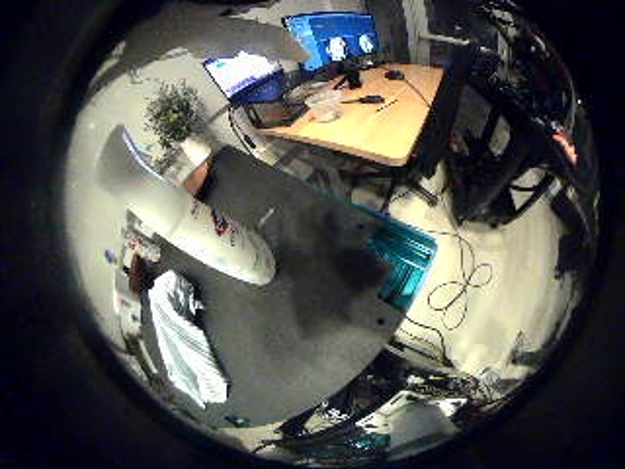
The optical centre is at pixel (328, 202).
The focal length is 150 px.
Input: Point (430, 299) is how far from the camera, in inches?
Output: 25.9 in.
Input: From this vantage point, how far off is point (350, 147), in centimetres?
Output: 34.6 cm.
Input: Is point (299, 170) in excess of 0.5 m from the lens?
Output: Yes.
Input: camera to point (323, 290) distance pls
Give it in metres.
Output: 0.175 m.
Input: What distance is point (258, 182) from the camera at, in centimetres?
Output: 34.5 cm.
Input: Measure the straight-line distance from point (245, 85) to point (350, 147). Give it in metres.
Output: 0.577 m.
